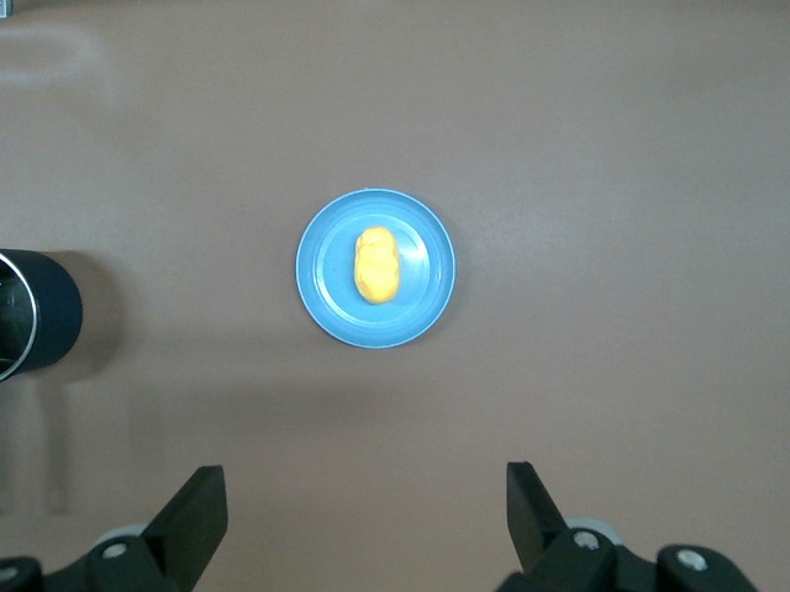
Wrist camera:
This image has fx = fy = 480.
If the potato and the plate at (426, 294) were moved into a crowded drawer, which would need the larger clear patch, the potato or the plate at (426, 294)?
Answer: the plate
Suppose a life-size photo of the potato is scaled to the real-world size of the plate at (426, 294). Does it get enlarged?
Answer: yes
